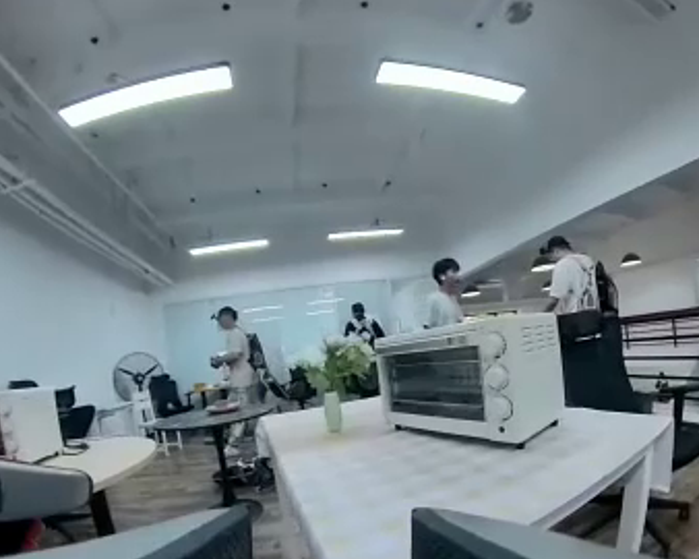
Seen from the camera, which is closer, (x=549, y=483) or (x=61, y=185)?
(x=549, y=483)

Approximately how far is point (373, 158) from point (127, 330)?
5.469 metres

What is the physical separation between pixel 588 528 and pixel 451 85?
3594 mm

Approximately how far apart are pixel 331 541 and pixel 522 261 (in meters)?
6.415

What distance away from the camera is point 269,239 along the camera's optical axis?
276.19 inches

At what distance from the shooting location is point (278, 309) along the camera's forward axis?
6600 millimetres

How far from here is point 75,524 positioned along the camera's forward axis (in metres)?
1.524

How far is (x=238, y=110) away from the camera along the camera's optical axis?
3.984 metres

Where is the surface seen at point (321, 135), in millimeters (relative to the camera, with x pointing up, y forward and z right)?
(2228, 4810, -404)

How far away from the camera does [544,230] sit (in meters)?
4.690

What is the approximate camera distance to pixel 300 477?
641 mm

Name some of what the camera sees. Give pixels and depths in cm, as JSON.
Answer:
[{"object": "oven", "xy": [468, 373], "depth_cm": 74.4}]

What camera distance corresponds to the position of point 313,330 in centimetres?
655.7

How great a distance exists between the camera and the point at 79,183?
3720 mm

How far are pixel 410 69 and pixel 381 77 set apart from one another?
0.840 ft

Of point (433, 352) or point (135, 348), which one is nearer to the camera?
point (433, 352)

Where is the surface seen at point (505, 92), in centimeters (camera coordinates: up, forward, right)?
(192.6, 291.1, 154.3)

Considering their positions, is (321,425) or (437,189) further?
(437,189)
